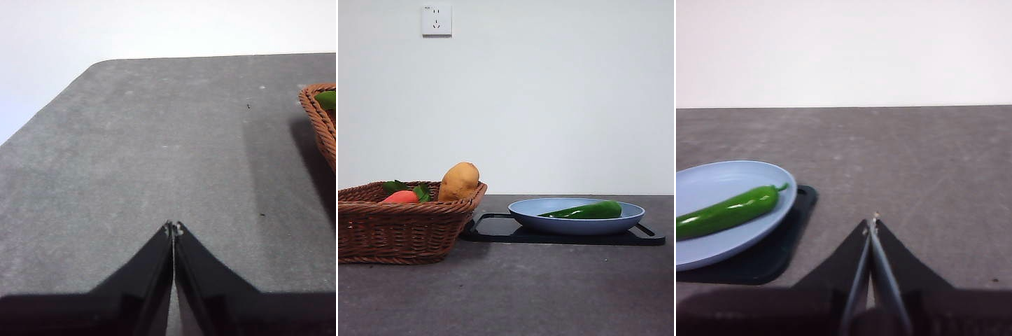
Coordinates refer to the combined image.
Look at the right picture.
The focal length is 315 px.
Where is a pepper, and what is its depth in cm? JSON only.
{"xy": [710, 216], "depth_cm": 33.4}
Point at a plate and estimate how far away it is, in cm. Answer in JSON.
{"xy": [683, 188], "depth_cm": 41.9}
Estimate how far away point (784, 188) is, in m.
0.39
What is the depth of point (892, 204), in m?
0.40
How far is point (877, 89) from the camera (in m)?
0.73
